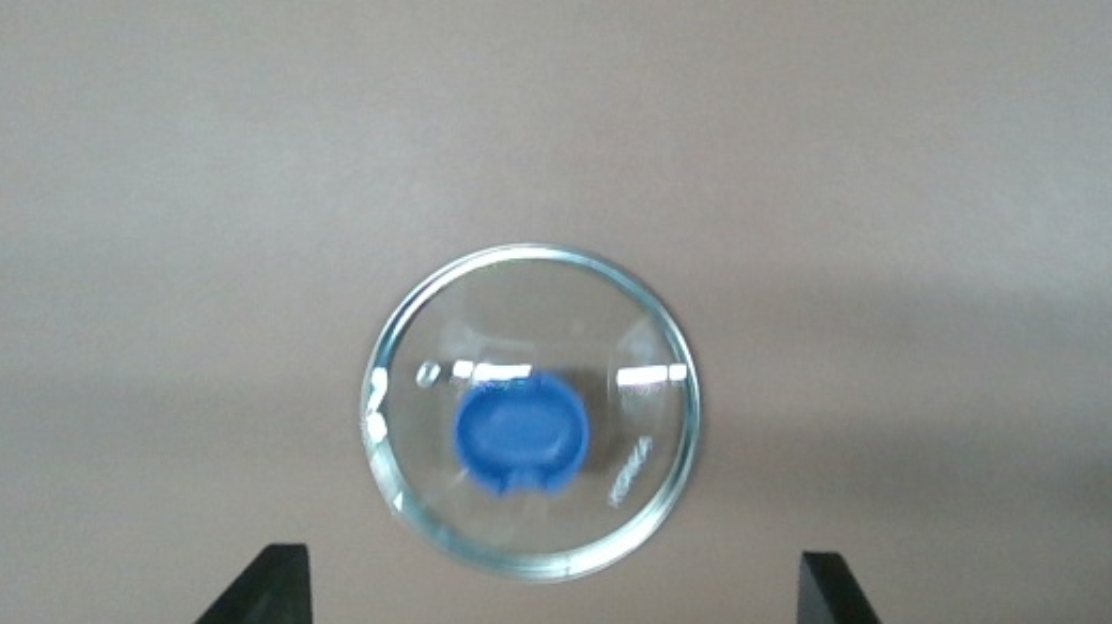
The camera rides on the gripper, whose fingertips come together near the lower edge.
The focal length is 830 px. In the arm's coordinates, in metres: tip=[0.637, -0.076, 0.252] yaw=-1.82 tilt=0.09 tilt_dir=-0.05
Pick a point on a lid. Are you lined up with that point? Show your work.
Lid: at (531, 398)
Going straight down, the gripper lands at: (597, 403)
Gap right in the image ≈ -0.028 m
Gap up in the image ≈ 0.012 m
Image right, in the arm's axes = (cos(yaw), sin(yaw)) = (cos(-1.82), sin(-1.82)) = (-0.247, -0.969)
Image up, in the arm's axes = (-sin(yaw), cos(yaw)) = (0.969, -0.247)
Move = gap right × image right + gap up × image up = -0.028 × (-0.247, -0.969) + 0.012 × (0.969, -0.247) = (0.019, 0.024) m
New position = tip + move = (0.637, -0.076) + (0.019, 0.024) = (0.656, -0.052) m
Length of the move = √(0.019² + 0.024²) = 0.031 m
Lined up (within 0.02 m)? 0.031 ≥ 0.02, so no
